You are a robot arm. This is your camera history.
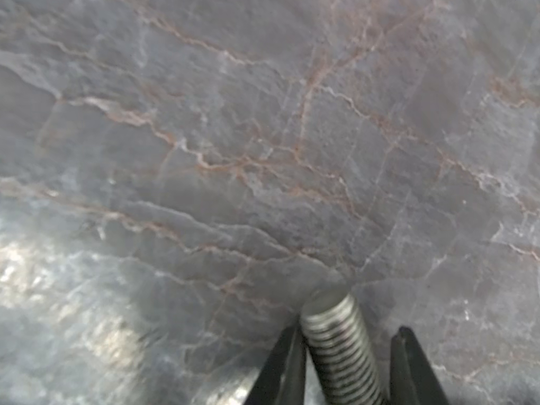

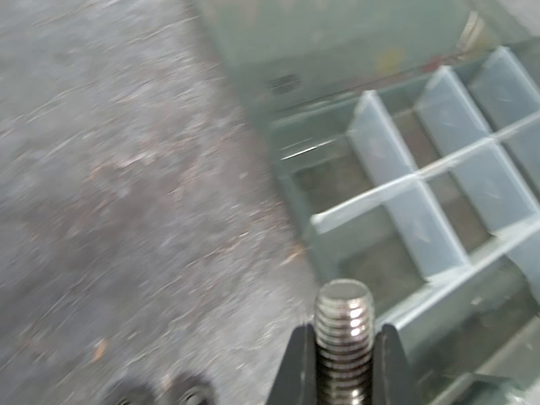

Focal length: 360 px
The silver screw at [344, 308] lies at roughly 3.1 in from the camera.
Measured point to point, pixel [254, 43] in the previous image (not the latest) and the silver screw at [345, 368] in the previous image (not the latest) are 3.1 in apart.
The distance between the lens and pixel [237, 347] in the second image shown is 9.2 in.
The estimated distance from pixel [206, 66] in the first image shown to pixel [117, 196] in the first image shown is 1.4 in.
